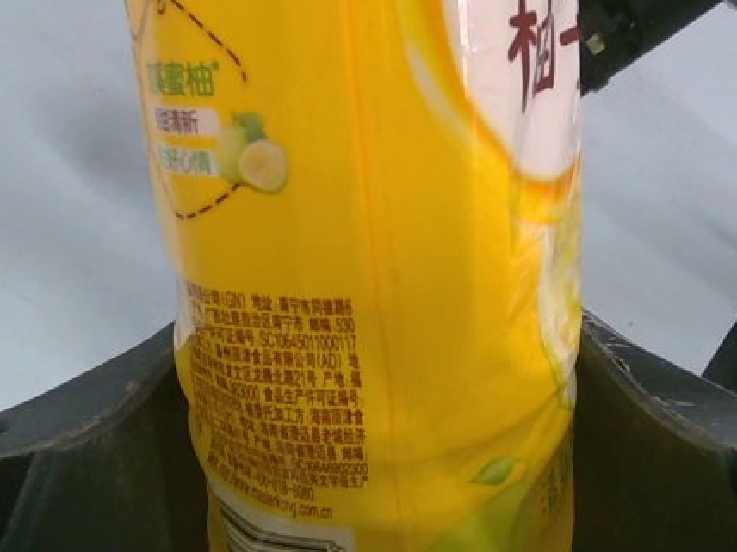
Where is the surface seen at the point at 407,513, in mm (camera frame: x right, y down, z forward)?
(5, 29, 84)

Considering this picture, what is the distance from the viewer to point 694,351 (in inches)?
17.89

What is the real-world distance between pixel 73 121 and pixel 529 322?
49.7 cm

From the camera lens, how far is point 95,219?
1.518 feet

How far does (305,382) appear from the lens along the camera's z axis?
79mm

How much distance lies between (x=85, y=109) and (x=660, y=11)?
42.7 cm

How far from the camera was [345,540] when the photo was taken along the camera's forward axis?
8.7 cm

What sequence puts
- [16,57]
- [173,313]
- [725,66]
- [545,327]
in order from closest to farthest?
[545,327]
[173,313]
[16,57]
[725,66]

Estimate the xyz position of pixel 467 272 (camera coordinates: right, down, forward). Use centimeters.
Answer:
(1.1, 0.0, 7.6)

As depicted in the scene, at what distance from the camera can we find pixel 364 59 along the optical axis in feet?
0.218

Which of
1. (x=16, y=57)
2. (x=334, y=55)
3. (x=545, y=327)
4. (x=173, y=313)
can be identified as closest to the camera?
(x=334, y=55)

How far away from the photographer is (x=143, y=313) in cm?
43.3

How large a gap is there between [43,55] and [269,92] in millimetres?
545

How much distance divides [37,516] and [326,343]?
32 mm

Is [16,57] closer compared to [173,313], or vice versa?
[173,313]

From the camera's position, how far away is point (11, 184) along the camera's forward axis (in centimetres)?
47.1

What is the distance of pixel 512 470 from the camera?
88 mm

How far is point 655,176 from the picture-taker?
0.526 metres

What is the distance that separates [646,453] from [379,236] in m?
0.045

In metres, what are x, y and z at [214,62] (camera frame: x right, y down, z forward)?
(-0.016, -0.022, 0.069)

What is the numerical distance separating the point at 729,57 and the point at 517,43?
64.9 centimetres

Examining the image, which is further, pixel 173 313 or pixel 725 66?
pixel 725 66

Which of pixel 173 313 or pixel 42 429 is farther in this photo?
pixel 173 313
